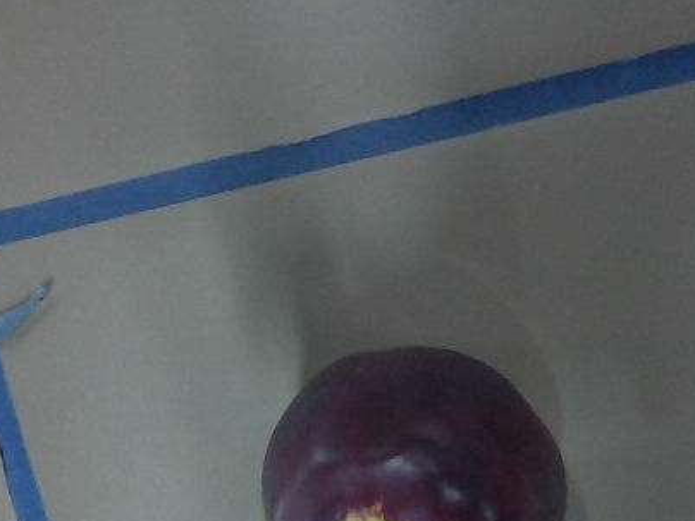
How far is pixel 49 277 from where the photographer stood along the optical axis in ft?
0.798

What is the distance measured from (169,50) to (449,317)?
0.359ft

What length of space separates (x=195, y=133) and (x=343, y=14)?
5.3 cm

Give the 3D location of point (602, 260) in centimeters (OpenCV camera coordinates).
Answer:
(7.2, 0.0, 22.1)

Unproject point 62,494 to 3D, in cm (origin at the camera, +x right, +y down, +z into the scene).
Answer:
(-8.8, 7.3, 24.9)

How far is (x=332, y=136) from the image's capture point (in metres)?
0.227

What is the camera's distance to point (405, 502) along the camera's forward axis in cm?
17.2

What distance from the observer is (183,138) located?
0.770 ft

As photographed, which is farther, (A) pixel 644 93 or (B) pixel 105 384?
(B) pixel 105 384

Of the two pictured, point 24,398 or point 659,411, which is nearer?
point 659,411

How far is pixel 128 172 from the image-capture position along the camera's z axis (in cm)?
23.7

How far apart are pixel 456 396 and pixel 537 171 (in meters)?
0.071

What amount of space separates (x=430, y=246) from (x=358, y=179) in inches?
1.10

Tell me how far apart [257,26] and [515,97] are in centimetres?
7.4

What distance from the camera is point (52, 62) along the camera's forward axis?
0.237 metres

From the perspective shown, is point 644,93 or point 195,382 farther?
point 195,382

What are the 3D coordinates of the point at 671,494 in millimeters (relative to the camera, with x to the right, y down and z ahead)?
(95, 68, 224)

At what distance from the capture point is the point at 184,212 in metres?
0.236

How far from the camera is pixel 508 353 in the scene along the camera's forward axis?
0.745ft

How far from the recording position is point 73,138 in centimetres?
23.9

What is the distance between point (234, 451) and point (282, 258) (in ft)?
0.199
